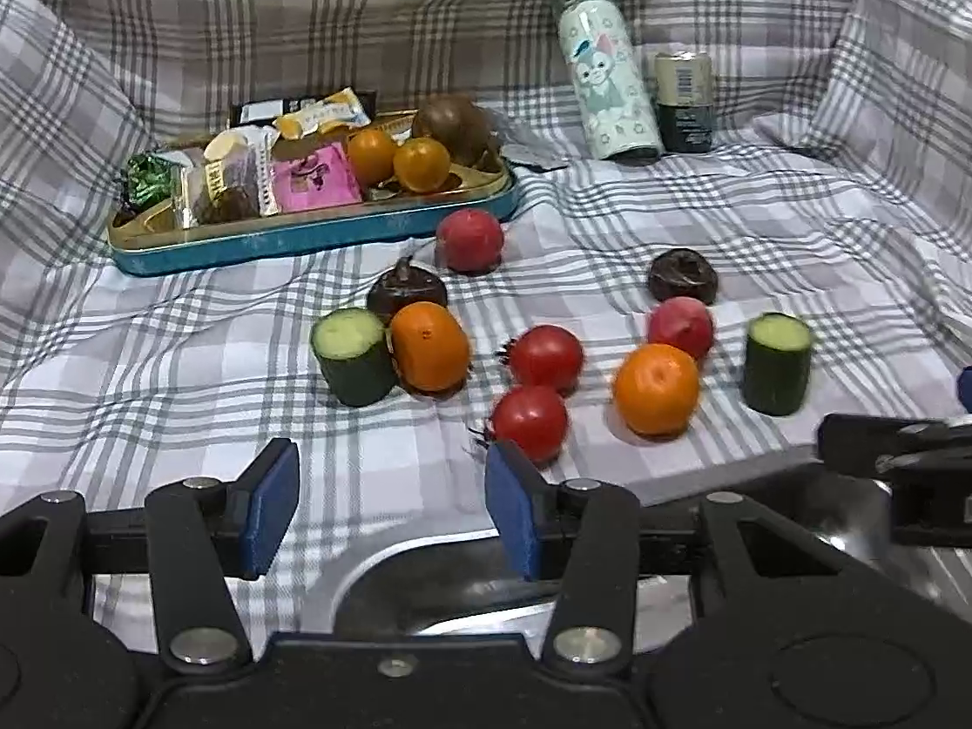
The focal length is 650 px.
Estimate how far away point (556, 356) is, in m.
0.292
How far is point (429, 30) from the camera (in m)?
0.568
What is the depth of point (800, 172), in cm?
45.7
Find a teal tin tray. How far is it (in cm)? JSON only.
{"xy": [306, 240], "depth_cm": 43.4}
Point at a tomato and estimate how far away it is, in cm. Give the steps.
Position in the image: (529, 423)
Edge pixels: (500, 398), (563, 441)
Apparent size = √((563 − 500)² + (441 − 398)²) = 76 px
Actual size ≈ 3.3 cm
Distance = focal length × actual size / apparent size = 650 × 3.3 / 76 = 28.2 cm
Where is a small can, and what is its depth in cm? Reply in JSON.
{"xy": [685, 101], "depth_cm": 52.2}
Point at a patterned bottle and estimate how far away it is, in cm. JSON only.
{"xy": [606, 84], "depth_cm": 51.6}
